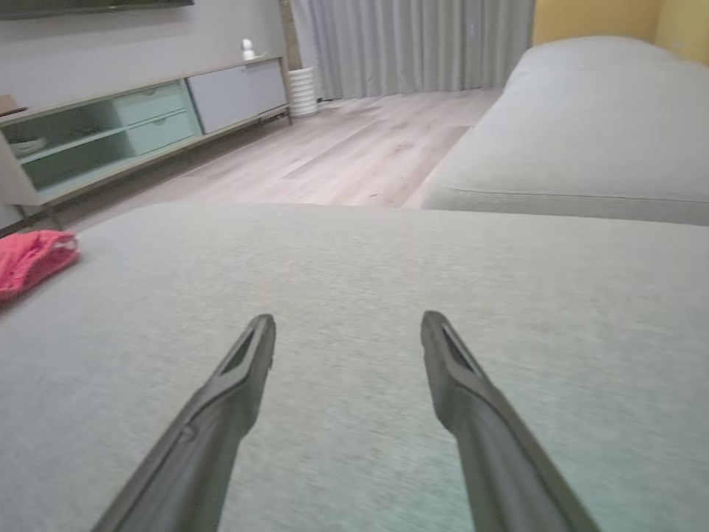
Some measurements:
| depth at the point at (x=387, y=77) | 357.4 cm |
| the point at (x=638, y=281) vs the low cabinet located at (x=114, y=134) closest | the point at (x=638, y=281) |
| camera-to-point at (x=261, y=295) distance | 25.6 cm |
